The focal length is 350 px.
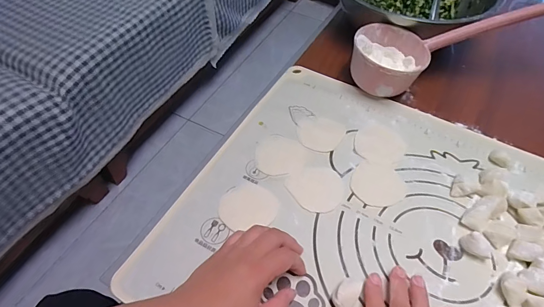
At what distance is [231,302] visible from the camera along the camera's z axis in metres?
0.327

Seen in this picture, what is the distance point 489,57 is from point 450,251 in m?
0.431

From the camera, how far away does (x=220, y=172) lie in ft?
1.556

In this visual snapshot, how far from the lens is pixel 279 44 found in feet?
4.880

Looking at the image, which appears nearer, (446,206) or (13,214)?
(446,206)

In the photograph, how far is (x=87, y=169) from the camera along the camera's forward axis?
0.845 metres

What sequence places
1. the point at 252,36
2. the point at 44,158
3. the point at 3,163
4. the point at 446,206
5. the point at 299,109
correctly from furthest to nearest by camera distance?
the point at 252,36 > the point at 44,158 > the point at 3,163 > the point at 299,109 > the point at 446,206

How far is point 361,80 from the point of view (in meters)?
0.556

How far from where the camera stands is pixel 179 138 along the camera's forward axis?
1.165 m

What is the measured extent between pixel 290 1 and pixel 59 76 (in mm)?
1273

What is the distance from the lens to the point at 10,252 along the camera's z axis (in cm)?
77.1

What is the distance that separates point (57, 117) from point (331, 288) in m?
0.643

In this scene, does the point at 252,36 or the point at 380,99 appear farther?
the point at 252,36

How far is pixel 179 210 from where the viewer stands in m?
0.435

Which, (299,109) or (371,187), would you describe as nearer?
(371,187)

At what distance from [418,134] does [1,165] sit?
0.747m

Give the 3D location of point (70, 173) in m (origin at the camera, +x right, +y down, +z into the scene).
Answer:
(-0.464, 0.047, 0.802)

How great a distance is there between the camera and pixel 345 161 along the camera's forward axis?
49.5cm

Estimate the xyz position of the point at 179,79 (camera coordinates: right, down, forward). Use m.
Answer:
(-0.281, -0.225, 1.062)

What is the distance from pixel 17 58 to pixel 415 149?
0.845 meters

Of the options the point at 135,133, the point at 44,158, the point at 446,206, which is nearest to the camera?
the point at 446,206

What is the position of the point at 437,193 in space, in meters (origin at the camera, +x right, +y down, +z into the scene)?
(0.224, 0.054, 0.473)

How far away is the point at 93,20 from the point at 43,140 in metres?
0.300
